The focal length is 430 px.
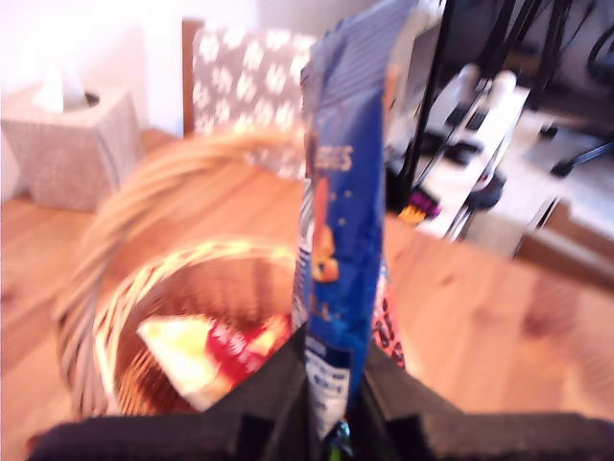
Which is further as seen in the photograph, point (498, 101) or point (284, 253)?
point (498, 101)

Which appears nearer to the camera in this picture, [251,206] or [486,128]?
[251,206]

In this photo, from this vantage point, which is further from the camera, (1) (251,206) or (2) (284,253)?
(1) (251,206)

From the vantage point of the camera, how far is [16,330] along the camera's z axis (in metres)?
0.363

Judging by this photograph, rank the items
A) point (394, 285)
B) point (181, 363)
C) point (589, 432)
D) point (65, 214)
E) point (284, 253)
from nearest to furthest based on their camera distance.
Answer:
point (589, 432) < point (181, 363) < point (284, 253) < point (394, 285) < point (65, 214)

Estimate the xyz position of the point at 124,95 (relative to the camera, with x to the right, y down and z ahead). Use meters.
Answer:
(-0.205, -0.152, 0.472)

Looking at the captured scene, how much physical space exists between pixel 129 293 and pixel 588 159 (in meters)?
2.094

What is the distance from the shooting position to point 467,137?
1.241 metres

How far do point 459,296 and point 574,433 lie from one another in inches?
14.49

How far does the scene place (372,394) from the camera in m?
0.087

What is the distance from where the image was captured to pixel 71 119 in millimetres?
460

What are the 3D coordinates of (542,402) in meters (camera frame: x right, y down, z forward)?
(0.174, 0.126, 0.331)

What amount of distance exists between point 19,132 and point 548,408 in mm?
573

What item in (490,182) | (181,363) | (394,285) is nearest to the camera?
(181,363)

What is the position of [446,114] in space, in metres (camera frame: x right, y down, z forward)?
(0.405, -0.369, 1.328)

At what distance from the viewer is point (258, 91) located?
22.30 inches

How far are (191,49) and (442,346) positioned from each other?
1.637ft

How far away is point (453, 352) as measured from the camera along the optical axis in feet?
1.183

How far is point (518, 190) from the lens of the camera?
66.19 inches

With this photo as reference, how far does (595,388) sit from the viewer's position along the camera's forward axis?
13.38 inches

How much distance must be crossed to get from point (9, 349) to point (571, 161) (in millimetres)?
2028

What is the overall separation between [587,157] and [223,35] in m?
1.834

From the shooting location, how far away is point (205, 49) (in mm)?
569
